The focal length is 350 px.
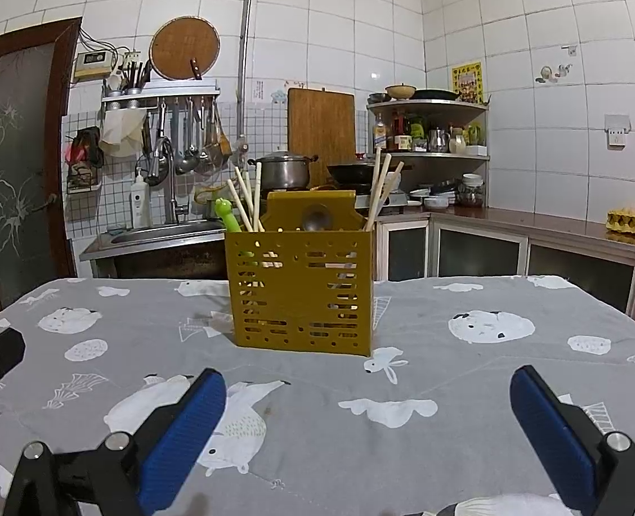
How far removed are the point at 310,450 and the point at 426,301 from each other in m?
0.31

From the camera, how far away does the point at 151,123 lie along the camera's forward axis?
4.702 feet

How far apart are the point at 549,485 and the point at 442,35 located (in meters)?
2.61

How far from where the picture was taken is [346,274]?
0.34m

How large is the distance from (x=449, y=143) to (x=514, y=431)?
1948mm

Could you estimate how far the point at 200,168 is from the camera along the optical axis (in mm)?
1571

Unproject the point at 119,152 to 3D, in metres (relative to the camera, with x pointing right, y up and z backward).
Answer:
(-0.894, 0.464, -1.310)

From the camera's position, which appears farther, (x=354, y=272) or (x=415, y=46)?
(x=415, y=46)

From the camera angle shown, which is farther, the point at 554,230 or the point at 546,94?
the point at 546,94

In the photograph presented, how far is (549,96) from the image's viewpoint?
141.4 centimetres

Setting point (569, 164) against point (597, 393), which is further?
point (569, 164)

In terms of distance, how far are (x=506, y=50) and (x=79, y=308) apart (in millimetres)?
2284

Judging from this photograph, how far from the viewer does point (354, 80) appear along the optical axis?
6.381 ft

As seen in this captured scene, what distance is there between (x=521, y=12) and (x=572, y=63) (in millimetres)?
491

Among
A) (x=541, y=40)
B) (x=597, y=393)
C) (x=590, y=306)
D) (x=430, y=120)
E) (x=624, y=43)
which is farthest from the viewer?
(x=430, y=120)

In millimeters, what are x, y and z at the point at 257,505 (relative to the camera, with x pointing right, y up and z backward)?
(-41, -145, -166)

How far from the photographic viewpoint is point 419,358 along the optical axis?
0.33 metres

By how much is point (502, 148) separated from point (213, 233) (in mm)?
1655

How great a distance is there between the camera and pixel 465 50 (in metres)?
1.83

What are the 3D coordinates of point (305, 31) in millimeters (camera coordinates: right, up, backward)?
(-116, 1326, -1725)

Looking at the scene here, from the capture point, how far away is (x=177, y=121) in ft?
4.88

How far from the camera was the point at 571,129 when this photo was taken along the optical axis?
134.8 cm

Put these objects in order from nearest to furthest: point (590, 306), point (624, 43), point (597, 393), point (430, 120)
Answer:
1. point (597, 393)
2. point (590, 306)
3. point (624, 43)
4. point (430, 120)
